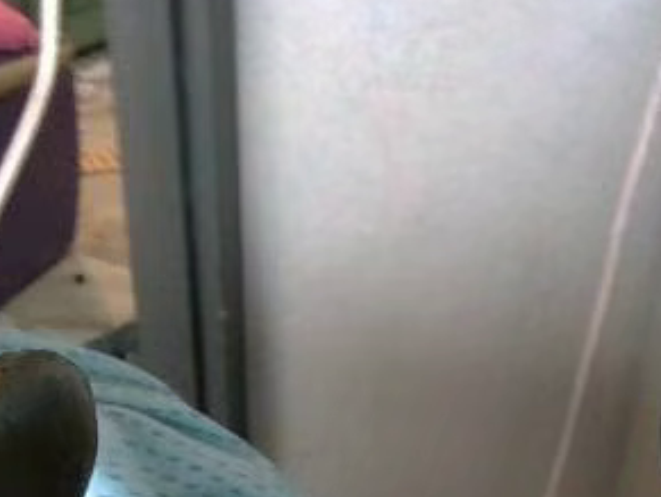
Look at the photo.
Please give distance of the point at (x=169, y=7) from the point at (x=341, y=14). [inches] Digits only.

4.5

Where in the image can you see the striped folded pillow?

Striped folded pillow not visible

At which pixel can you see a white wall panel, and how far away, in inches?

(x=491, y=144), 25.2 inches

